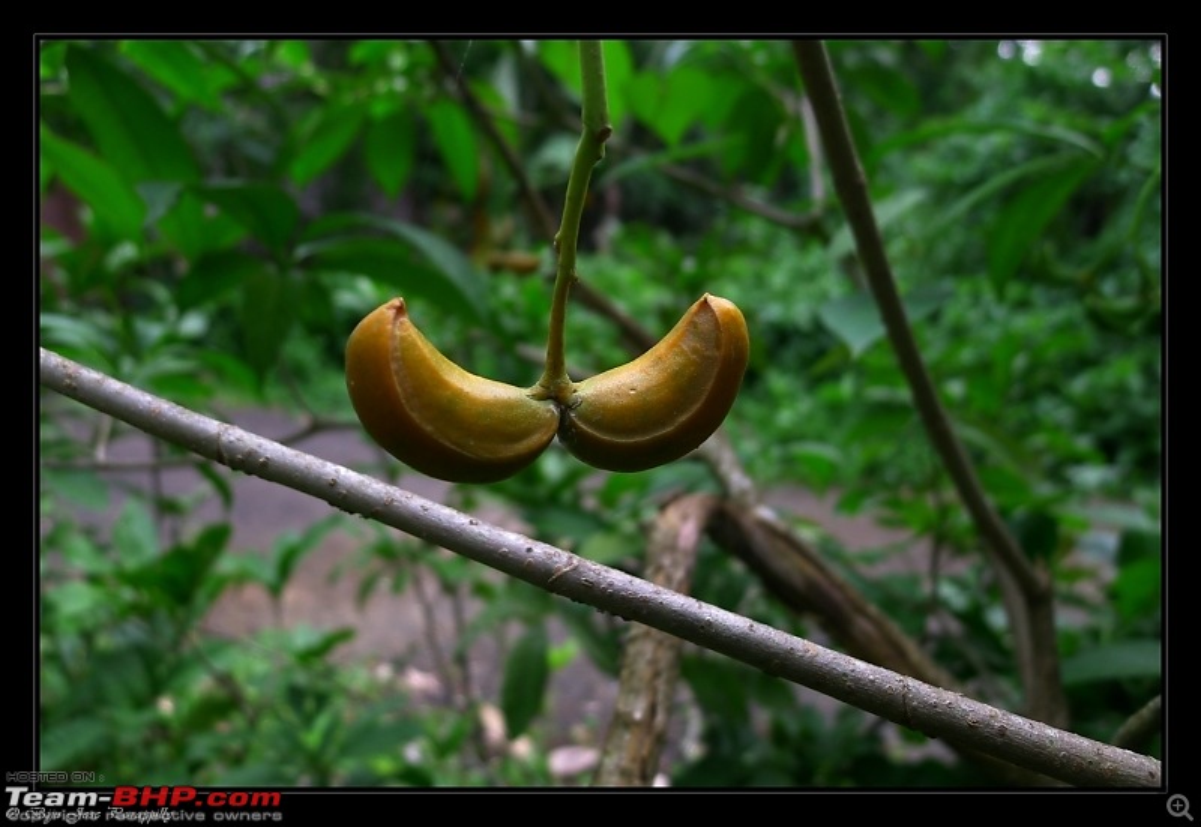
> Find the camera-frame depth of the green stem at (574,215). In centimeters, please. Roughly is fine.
about 23 cm
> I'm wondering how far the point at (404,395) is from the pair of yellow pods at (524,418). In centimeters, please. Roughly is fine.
about 2 cm
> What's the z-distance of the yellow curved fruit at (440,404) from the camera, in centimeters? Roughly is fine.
about 24 cm
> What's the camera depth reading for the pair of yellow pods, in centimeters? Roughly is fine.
about 25 cm
